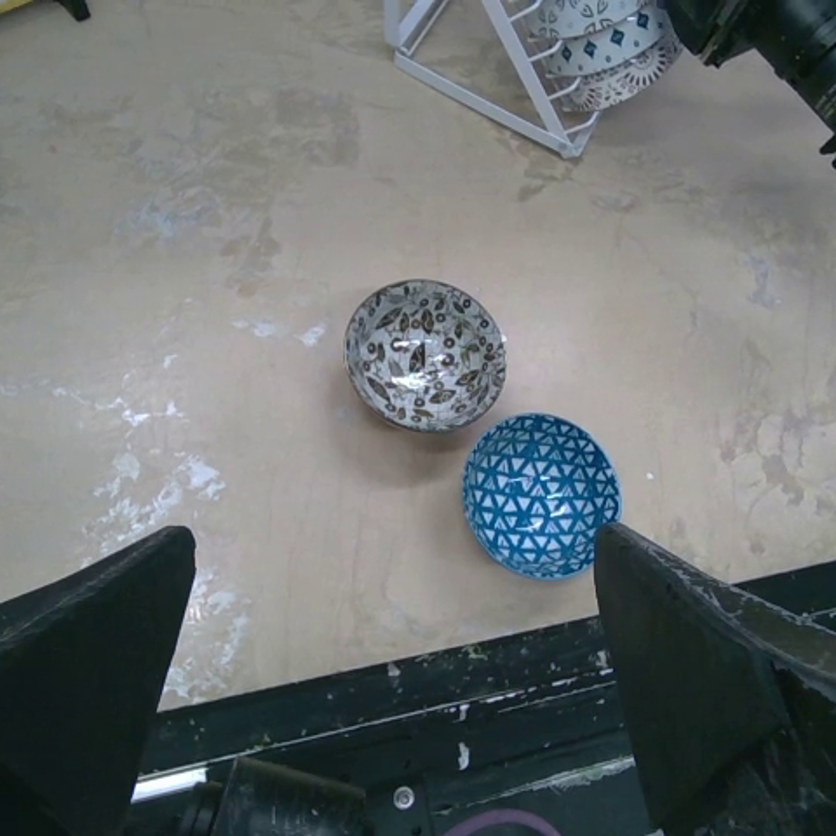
Relative to where the hand is now, is the bowl at pixel (539, 478) left or right? Reply in plain English. -> Right.
How far away along the pointing direction is the bowl at pixel (539, 478) from the gripper fingertips? Reply in plain English. -> It's 236 mm.
